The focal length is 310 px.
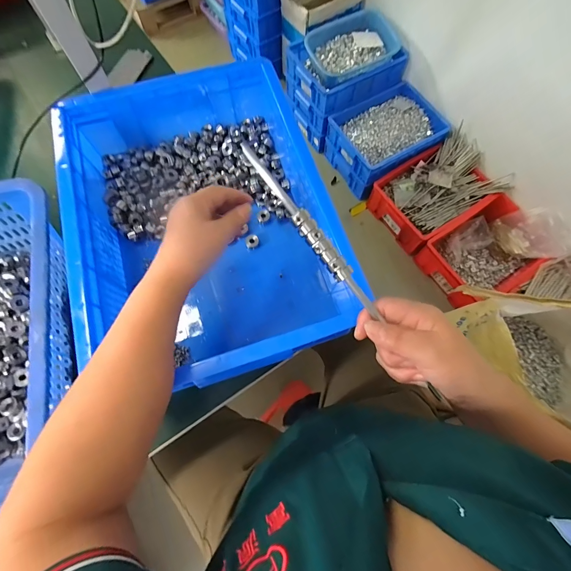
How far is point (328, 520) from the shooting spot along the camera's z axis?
0.19 m

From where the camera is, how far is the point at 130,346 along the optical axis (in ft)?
0.84

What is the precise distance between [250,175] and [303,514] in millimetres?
428

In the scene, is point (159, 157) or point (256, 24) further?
point (256, 24)

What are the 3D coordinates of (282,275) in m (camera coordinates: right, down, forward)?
(-0.004, -0.014, 0.443)

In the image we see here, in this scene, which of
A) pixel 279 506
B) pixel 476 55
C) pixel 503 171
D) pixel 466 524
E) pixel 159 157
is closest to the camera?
pixel 466 524

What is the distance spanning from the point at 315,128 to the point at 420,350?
1.37 meters

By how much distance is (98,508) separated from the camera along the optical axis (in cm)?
21.6

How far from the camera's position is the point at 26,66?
0.60 metres

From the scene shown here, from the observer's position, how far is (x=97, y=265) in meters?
0.38

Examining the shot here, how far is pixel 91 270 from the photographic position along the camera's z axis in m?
0.36

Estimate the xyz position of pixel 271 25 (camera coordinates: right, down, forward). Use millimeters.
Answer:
(-61, -1160, 1394)

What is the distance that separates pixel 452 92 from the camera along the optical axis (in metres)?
1.30

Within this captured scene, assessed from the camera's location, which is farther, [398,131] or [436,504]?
[398,131]

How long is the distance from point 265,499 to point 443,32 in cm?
158.6

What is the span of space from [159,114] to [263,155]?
16.7 centimetres

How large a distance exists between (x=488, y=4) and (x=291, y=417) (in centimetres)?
134.3

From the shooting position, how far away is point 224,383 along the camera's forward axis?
39.6cm

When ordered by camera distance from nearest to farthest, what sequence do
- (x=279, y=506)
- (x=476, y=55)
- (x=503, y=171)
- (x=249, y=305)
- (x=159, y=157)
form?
(x=279, y=506)
(x=249, y=305)
(x=159, y=157)
(x=476, y=55)
(x=503, y=171)

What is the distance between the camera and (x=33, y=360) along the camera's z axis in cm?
30.7

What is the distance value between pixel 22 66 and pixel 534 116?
54.07 inches

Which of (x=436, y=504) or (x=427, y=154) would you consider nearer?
(x=436, y=504)

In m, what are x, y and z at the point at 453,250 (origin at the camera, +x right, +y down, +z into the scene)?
(0.699, -0.147, 1.303)
